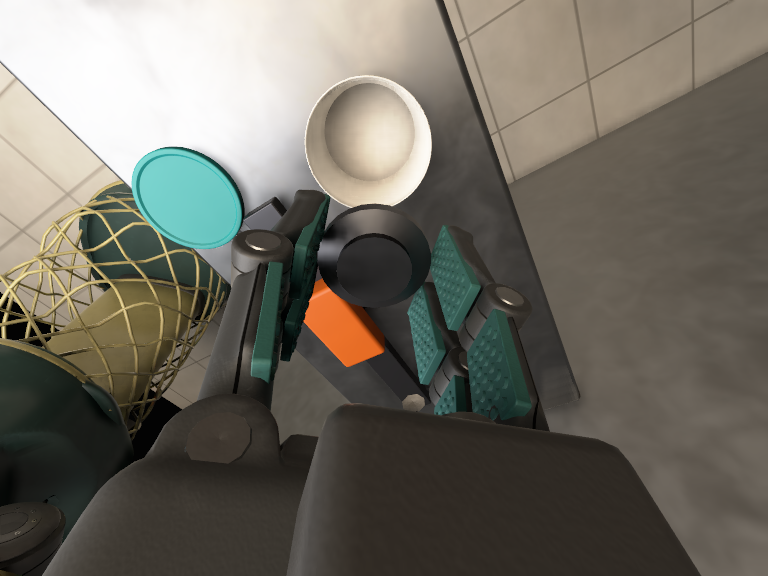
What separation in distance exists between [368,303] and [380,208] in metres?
0.047

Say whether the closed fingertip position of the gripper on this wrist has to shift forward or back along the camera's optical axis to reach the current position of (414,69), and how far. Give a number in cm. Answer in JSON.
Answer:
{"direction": "forward", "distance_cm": 15.0}

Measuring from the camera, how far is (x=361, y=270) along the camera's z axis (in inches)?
5.45

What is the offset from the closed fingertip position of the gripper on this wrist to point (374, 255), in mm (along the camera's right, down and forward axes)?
(1, -10, -2)

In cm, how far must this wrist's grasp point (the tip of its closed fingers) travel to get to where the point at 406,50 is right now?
24.5

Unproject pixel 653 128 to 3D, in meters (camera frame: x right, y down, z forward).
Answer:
(0.853, -0.505, 1.037)

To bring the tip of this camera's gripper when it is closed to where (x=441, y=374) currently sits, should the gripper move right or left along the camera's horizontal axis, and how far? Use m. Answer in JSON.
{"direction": "right", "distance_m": 0.026}

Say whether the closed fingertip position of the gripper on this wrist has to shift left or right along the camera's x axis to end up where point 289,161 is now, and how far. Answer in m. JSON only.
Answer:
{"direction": "left", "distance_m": 0.090}

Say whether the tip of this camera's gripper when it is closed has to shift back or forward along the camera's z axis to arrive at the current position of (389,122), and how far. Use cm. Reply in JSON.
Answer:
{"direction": "forward", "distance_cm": 17.1}

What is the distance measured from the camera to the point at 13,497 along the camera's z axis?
0.598 meters

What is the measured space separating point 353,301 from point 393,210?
48mm

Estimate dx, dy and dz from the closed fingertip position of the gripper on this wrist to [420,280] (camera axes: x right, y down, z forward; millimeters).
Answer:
(21, -1, 13)

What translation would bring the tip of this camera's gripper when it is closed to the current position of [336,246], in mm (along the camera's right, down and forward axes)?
(-15, -14, 1)

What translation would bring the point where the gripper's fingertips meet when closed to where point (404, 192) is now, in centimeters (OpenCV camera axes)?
(2.3, -8.3, 15.8)

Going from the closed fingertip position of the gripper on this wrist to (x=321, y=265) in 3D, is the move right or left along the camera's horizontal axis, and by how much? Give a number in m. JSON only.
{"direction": "left", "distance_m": 0.023}

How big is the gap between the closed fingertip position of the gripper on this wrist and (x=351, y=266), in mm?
11

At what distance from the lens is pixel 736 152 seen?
792 millimetres

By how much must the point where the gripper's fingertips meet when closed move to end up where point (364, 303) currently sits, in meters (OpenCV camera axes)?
(-0.005, 0.010, 0.020)

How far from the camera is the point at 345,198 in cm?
29.8

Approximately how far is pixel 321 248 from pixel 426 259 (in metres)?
0.046
